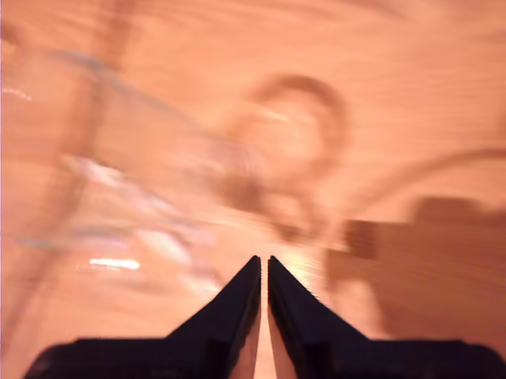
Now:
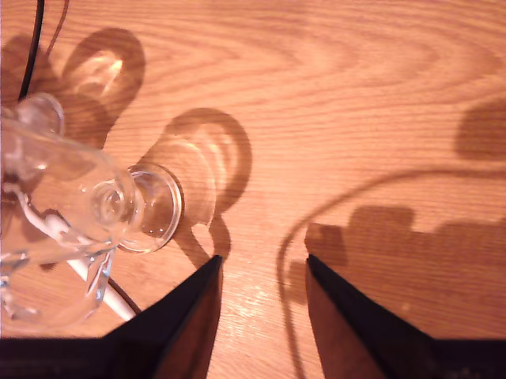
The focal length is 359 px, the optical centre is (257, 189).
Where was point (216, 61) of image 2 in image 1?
[307, 25]
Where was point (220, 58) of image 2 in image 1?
[311, 21]
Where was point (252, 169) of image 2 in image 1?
[352, 139]
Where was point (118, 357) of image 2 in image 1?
on the gripper
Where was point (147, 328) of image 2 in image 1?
on the gripper
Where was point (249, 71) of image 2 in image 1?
[345, 32]
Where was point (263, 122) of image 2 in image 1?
[364, 87]
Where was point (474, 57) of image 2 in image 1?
out of view
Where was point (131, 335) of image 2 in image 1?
on the gripper
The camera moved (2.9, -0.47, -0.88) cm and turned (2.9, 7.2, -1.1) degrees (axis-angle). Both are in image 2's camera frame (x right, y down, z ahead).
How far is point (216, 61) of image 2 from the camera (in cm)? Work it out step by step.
In image 1: (307, 25)
Lens distortion: small
With the camera's turn undone = (307, 25) rotated by (-2.9, -7.2, 1.1) degrees = (264, 49)
Shift in x = 264 - 216 = 48 px
Pixels from centre = 264 - 257 = 7 px
Depth = (focal length * move right - pixels from centre * move ahead) / shift = (359 * 2.9 - 7 * (-0.88)) / 48 = (1041.1 - (-6.16)) / 48 = 1047.26 / 48 = 21.8 cm
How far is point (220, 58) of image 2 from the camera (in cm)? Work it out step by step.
In image 1: (311, 21)
Lens distortion: small
With the camera's turn undone = (311, 21) rotated by (-2.9, -7.2, 1.1) degrees = (268, 45)
Shift in x = 268 - 220 = 48 px
Pixels from centre = 268 - 257 = 11 px
Depth = (focal length * move right - pixels from centre * move ahead) / shift = (359 * 2.9 - 11 * (-0.88)) / 48 = (1041.1 - (-9.68)) / 48 = 1050.78 / 48 = 21.9 cm
